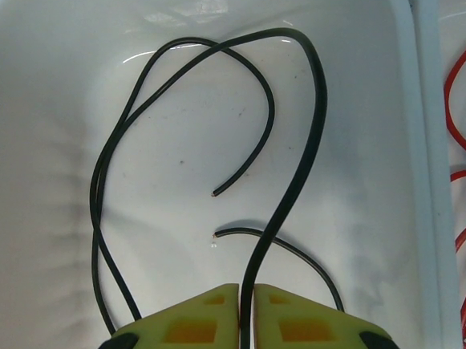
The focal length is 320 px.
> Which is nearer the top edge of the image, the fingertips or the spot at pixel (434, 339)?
the fingertips
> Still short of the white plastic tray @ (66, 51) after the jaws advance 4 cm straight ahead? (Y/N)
Y
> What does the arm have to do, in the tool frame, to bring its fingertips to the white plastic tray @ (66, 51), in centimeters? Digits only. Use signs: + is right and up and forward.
-9, 6, 9
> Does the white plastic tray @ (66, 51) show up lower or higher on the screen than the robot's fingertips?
higher
